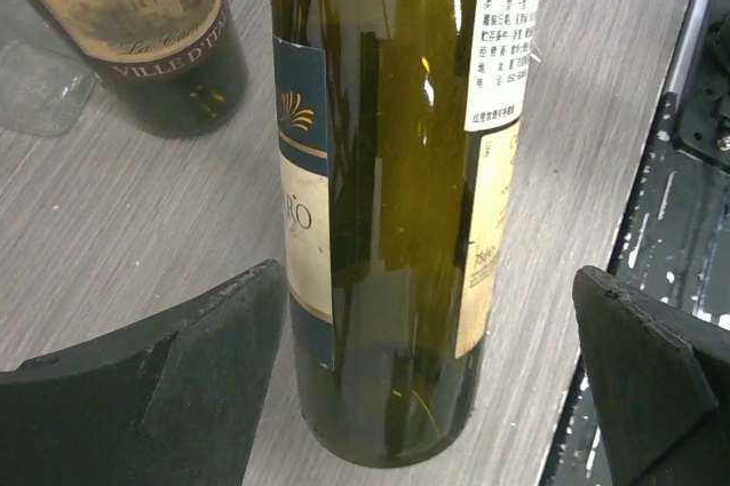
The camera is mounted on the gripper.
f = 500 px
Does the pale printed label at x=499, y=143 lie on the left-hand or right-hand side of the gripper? right
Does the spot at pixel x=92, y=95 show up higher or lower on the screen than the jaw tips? higher
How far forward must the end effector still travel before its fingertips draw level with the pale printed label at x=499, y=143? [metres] 0.018
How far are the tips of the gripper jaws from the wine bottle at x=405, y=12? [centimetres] 7.5
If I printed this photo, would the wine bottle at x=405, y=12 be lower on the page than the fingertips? no
